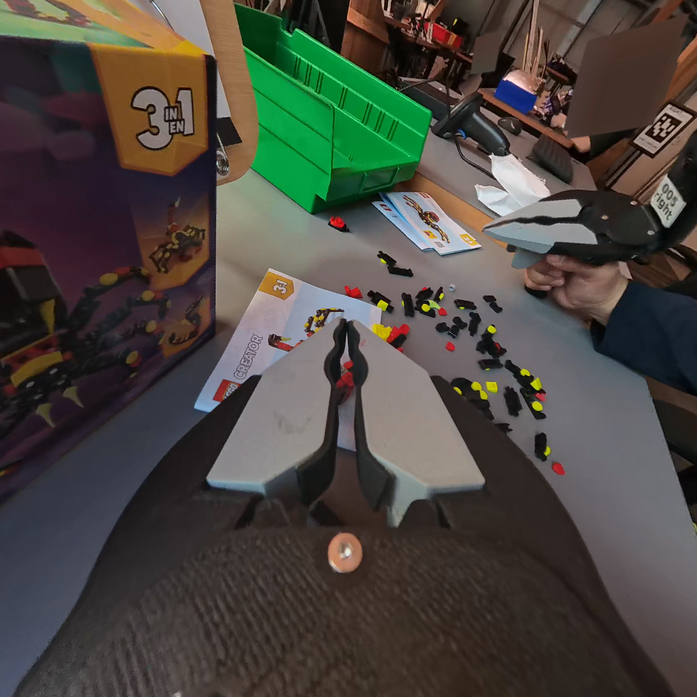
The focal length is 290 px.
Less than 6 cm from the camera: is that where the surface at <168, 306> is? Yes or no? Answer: no
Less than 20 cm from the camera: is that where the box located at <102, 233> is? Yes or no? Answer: yes
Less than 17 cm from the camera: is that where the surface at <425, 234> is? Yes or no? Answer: no
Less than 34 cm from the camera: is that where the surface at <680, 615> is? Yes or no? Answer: yes
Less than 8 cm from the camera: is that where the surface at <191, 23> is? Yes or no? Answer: no
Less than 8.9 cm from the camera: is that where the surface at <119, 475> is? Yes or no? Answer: no
